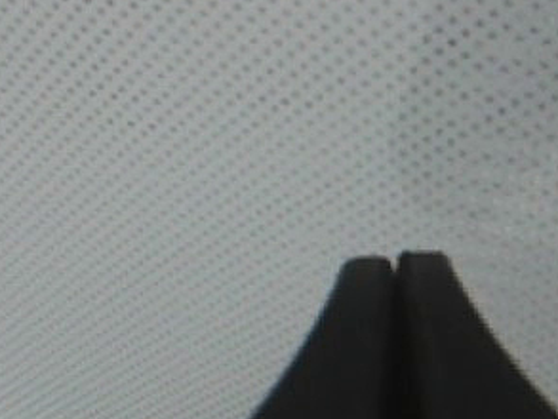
Determine the distance from pixel x=488, y=404 to pixel x=475, y=332. (in centimeters)
-> 1.3cm
how far away is pixel x=353, y=279 from pixel x=499, y=406
a. 4.8cm b. 2.1cm c. 3.1cm
-> c.
How far away does pixel x=488, y=404 sit from the point where this was shot?
a. 31.6cm b. 16.2cm c. 8.3cm d. 61.4cm
-> c.
Camera-to-pixel x=499, y=406 range?
a. 73.7cm b. 17.2cm c. 8.3cm d. 35.6cm
-> c.
What depth would a depth sensor at the camera report for pixel x=353, y=279?
a. 2.7cm b. 5.4cm c. 11.1cm
-> c.
How far does pixel x=475, y=332 lie from the point of view of this shot?
a. 17.5cm b. 9.6cm
-> b.
